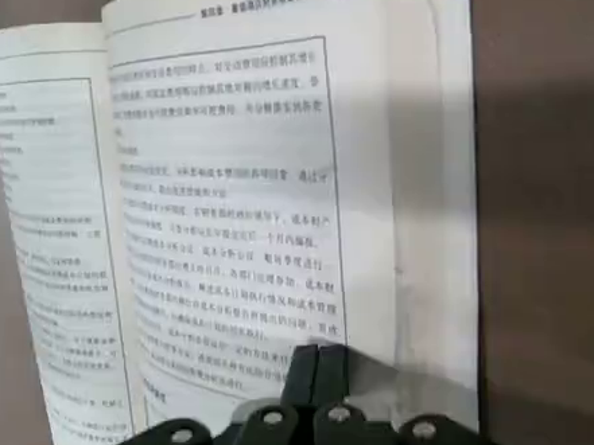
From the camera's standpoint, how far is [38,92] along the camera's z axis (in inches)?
9.59

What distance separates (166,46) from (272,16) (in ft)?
0.162

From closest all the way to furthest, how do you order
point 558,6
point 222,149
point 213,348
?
point 558,6 < point 222,149 < point 213,348

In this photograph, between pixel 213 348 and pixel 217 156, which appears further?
pixel 213 348

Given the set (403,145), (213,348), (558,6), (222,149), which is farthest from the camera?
(213,348)

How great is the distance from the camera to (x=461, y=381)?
13.3cm

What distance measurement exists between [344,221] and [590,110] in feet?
0.222

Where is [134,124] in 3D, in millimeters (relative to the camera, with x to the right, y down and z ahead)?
(-60, -37, 199)

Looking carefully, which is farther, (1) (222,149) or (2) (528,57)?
(1) (222,149)

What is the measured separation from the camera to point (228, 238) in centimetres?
17.6

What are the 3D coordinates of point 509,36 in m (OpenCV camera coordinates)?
(0.047, -0.041, 0.107)

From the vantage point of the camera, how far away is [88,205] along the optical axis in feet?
0.806

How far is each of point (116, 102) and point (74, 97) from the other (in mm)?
39

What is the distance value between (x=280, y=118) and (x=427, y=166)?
1.82 inches

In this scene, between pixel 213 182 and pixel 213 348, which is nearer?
pixel 213 182

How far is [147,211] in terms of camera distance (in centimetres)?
20.5

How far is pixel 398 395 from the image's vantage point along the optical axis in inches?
5.64

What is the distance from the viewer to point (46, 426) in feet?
1.645

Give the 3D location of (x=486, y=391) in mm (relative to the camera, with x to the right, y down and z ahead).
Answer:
(48, 43, 130)

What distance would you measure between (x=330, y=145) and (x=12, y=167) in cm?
19.2

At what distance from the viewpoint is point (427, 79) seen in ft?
0.393

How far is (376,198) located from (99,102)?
152 millimetres

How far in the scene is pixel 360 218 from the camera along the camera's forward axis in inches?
5.44
